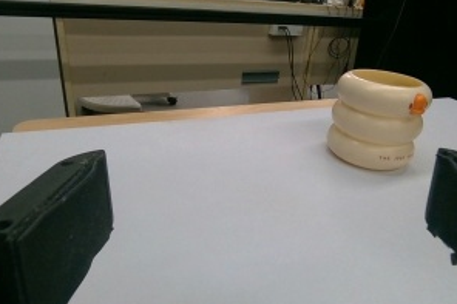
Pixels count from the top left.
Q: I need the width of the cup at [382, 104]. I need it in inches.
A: I'd say 3.9 inches.
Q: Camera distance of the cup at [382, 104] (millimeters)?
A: It's 351 millimeters away.
